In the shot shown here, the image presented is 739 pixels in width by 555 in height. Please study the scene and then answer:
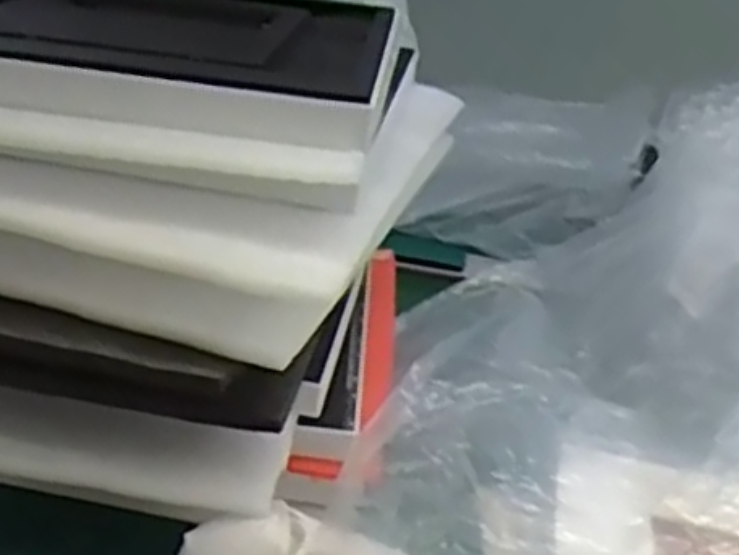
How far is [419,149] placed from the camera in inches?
23.57

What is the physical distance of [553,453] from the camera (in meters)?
0.542

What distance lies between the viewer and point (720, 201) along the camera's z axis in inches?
26.18

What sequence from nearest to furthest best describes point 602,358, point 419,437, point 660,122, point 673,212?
point 419,437, point 602,358, point 673,212, point 660,122

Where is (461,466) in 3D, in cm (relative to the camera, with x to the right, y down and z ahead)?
(4.8, 9.8, 51.8)

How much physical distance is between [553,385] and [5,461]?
0.310 metres

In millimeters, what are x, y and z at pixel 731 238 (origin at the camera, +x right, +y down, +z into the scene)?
(227, -24, 649)

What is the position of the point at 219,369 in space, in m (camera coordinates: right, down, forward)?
(-0.063, 0.038, 0.413)

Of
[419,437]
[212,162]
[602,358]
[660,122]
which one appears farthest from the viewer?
[660,122]

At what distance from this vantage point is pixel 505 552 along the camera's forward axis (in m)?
0.469

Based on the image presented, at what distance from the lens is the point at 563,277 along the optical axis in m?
0.719

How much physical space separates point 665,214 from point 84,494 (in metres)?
0.435

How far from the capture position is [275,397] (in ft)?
1.433

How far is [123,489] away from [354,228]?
162 mm

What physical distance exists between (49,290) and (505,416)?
0.841 ft

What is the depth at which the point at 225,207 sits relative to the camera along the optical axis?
46.2cm

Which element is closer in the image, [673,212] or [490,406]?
[490,406]

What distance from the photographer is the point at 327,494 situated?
51.7 cm

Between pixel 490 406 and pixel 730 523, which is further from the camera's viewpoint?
pixel 490 406

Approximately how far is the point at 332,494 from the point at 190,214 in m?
0.166

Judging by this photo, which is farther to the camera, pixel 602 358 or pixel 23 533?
pixel 602 358

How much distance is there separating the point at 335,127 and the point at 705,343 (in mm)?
302

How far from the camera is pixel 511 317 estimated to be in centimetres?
66.9
